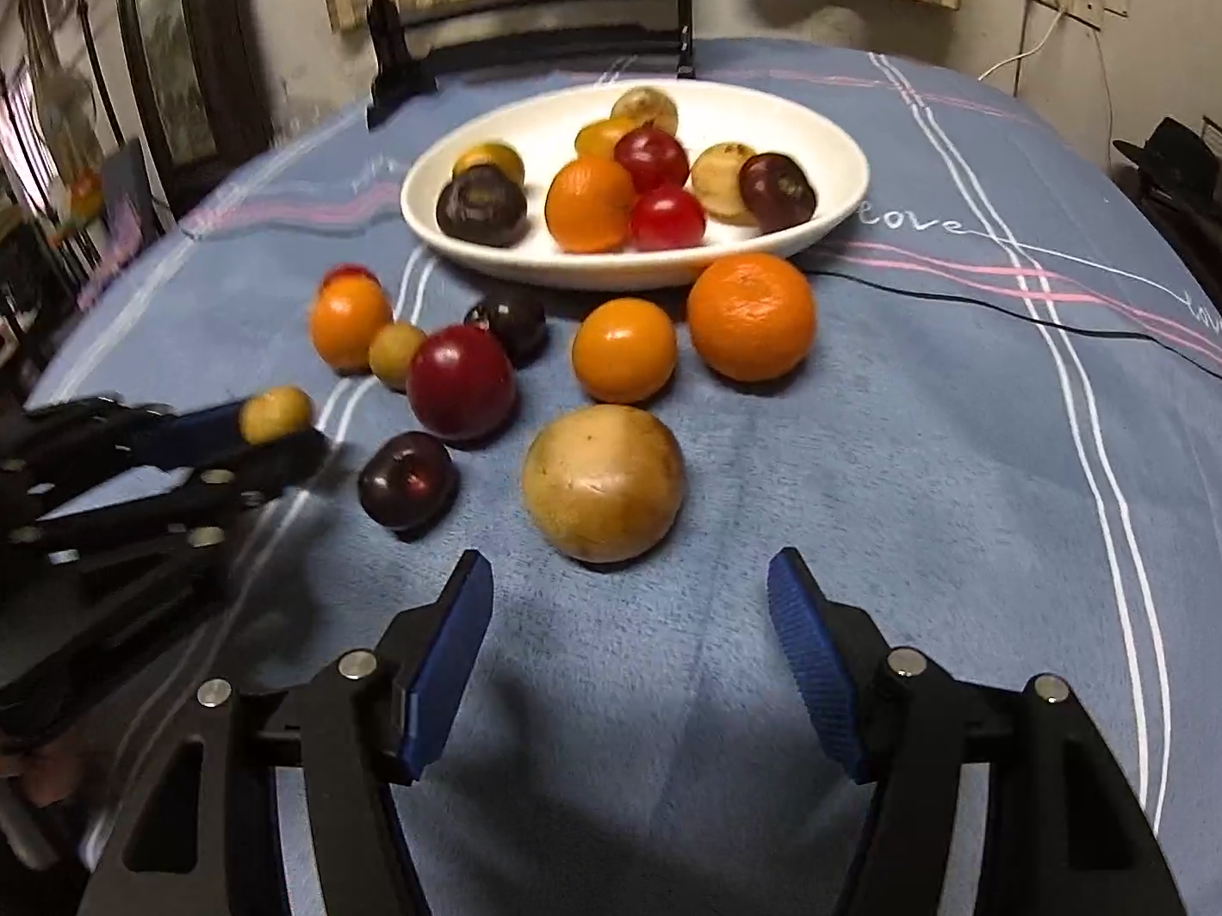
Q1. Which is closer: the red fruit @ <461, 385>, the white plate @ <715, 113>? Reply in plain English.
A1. Between the red fruit @ <461, 385> and the white plate @ <715, 113>, the one more in the foreground is the red fruit.

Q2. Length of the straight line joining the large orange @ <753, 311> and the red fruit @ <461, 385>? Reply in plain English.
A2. The straight-line distance between the large orange @ <753, 311> and the red fruit @ <461, 385> is 9.6 cm.

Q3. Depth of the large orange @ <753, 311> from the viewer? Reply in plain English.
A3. The distance between the lens and the large orange @ <753, 311> is 16.5 cm.

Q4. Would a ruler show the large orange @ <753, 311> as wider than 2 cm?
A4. Yes

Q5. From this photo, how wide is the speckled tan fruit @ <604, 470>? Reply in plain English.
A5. Side to side, the width of the speckled tan fruit @ <604, 470> is about 4.3 cm.

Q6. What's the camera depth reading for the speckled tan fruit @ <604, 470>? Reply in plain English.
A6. From the viewpoint of this photo, the speckled tan fruit @ <604, 470> is 13.2 cm away.

